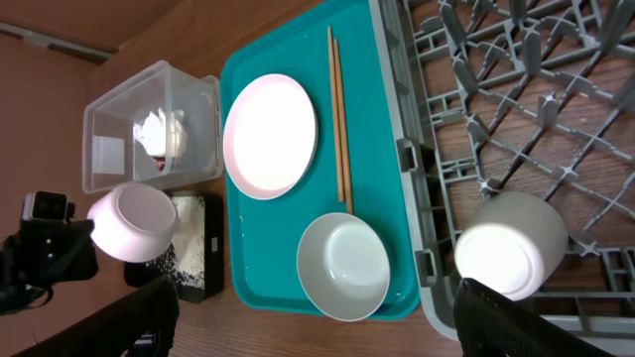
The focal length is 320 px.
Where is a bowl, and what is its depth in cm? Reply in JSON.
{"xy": [342, 257], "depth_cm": 40.7}
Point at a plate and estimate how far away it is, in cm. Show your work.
Pixel: (270, 135)
Opposite edges: (270, 74), (270, 198)
Apparent size = 198 - 74 = 124 px
Real size ≈ 18.4 cm
Depth = focal length × real size / apparent size = 320 × 18.4 / 124 = 47.5 cm
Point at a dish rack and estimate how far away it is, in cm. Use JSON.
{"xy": [521, 127], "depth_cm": 30.5}
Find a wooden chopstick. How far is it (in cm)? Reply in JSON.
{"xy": [331, 54], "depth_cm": 43.3}
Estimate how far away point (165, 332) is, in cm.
8.8
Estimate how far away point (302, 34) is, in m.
0.47
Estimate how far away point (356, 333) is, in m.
0.40
